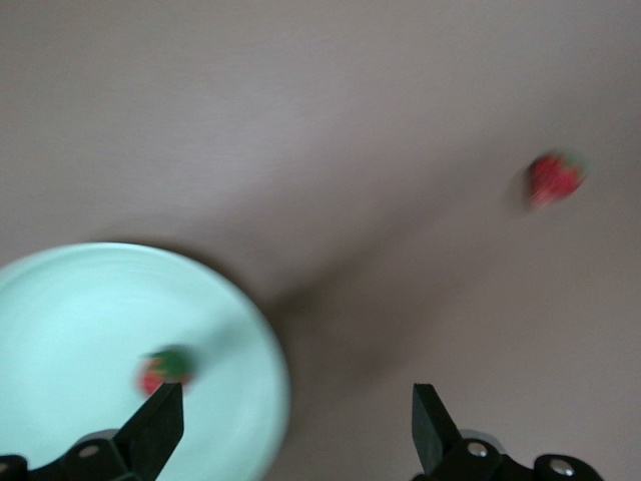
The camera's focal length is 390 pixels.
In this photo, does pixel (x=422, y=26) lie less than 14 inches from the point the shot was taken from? Yep
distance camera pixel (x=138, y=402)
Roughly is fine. 10 inches
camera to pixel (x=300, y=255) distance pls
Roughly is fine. 10 inches
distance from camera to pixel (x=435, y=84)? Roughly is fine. 10 inches
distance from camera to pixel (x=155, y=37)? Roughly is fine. 9 inches
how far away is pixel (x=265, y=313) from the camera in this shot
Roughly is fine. 10 inches
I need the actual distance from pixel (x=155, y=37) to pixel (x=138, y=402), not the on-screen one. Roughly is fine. 9 inches
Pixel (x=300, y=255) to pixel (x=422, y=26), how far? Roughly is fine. 6 inches
